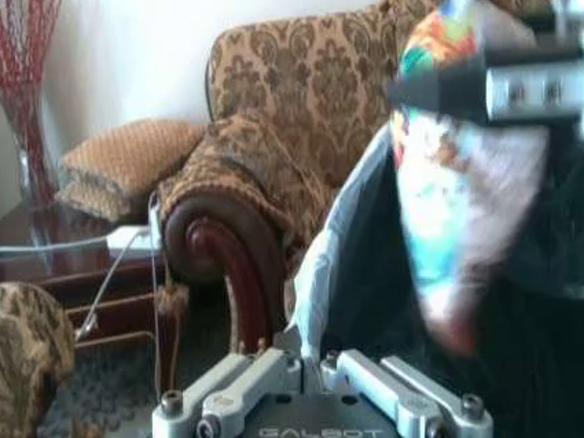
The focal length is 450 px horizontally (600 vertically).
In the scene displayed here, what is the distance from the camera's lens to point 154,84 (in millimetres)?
2035

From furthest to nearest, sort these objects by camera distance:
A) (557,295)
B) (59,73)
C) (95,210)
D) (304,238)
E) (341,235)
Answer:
(59,73) → (95,210) → (304,238) → (557,295) → (341,235)

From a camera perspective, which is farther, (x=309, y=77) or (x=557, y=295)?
(x=309, y=77)

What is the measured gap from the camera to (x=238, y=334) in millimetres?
1331

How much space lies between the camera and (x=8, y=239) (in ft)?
5.307

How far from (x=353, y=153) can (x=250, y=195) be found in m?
0.646

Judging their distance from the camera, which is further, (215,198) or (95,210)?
(95,210)

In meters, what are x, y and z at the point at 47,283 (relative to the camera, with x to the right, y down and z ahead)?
(-0.723, 0.142, 1.302)

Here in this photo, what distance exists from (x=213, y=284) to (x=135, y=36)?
3.692 feet

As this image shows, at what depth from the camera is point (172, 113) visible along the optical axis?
206.4 cm

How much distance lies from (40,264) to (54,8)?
983 millimetres

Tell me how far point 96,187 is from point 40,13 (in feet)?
2.368

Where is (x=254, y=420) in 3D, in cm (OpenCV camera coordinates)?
(-1.2, 4.7, 14.2)

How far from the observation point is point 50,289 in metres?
1.300

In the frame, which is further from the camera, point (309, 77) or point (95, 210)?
point (309, 77)

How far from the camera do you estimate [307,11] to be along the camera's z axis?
2019mm

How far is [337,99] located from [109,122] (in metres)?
1.070

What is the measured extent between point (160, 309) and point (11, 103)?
1.074m

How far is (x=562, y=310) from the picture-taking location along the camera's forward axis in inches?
10.20

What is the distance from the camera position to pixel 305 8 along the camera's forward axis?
2013 mm

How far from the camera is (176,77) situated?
2035 mm

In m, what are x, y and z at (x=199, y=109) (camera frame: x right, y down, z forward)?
(-0.436, -0.389, 2.074)

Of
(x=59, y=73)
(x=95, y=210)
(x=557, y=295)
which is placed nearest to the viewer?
(x=557, y=295)
